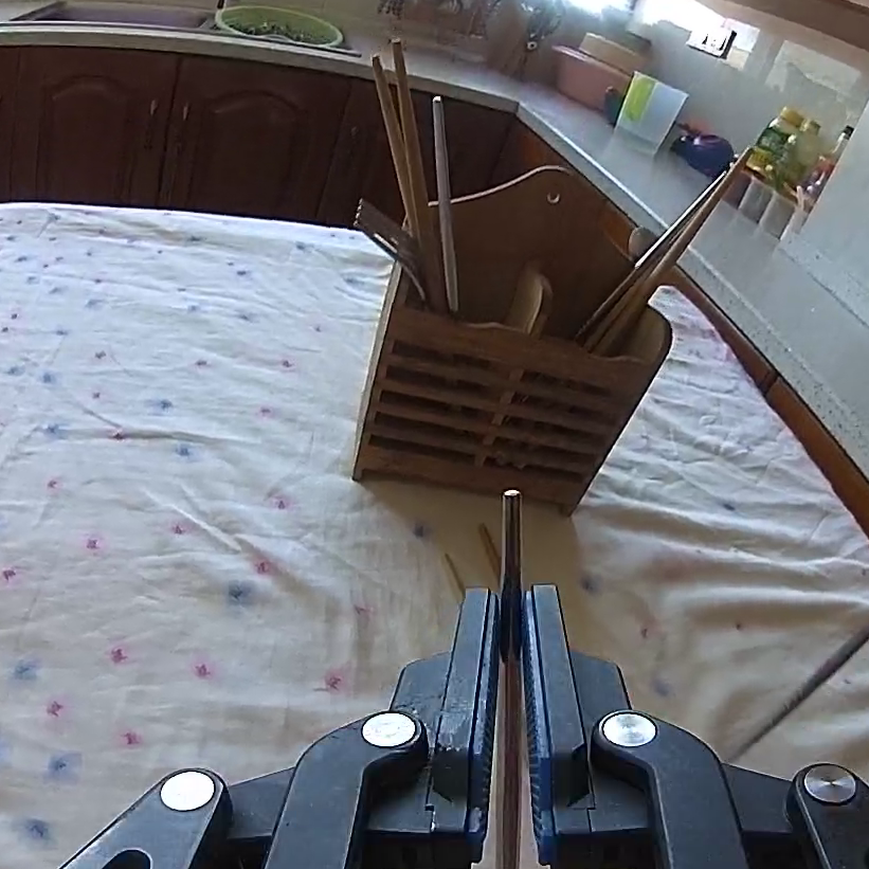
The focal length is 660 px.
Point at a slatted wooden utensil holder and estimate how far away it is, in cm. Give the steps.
Pixel: (483, 405)
Edge pixels: (490, 493), (560, 169)
Size in pixels = √((560 − 490)² + (493 − 169)²) = 331 px
Physical size ≈ 19.0 cm
Depth = focal length × physical size / size in pixels = 660 × 19.0 / 331 = 37.9 cm
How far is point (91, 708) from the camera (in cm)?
21.2
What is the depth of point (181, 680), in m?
0.240
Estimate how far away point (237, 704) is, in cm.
24.2
